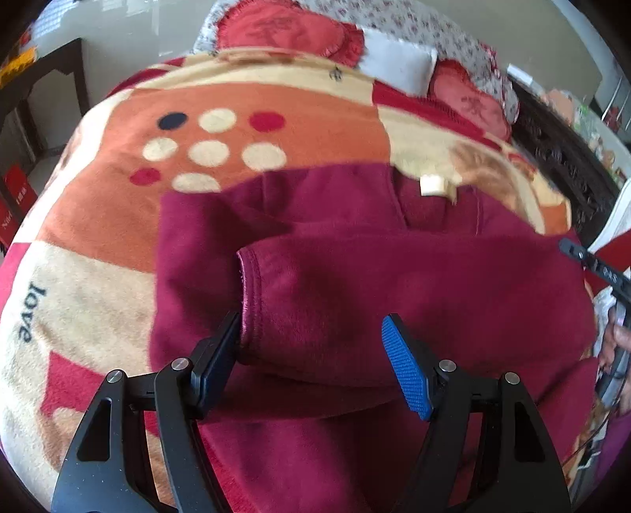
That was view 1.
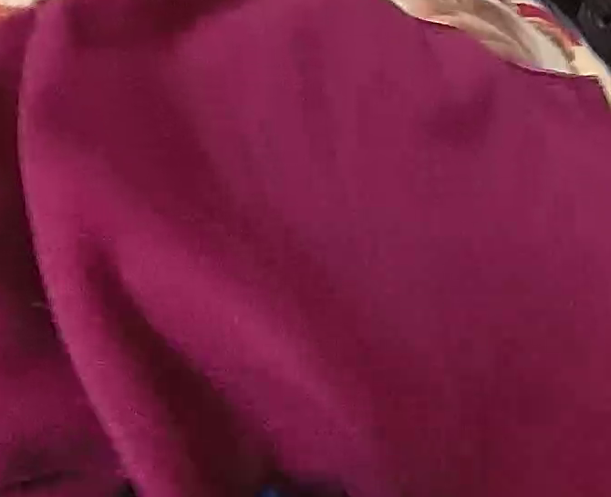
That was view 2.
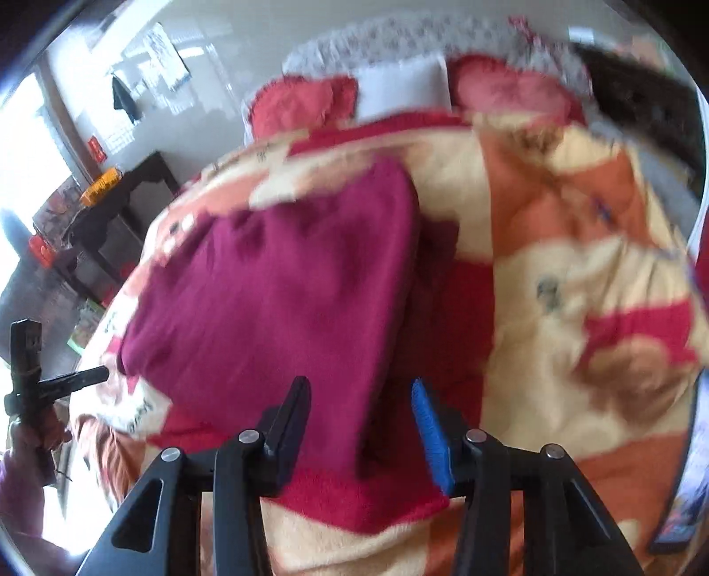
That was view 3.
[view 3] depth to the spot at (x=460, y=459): 6.8 centimeters
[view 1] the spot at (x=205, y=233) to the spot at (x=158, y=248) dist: 3.4 centimeters
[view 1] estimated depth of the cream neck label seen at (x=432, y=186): 20.5 centimeters
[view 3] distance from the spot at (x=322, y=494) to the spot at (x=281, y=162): 45.5 centimeters
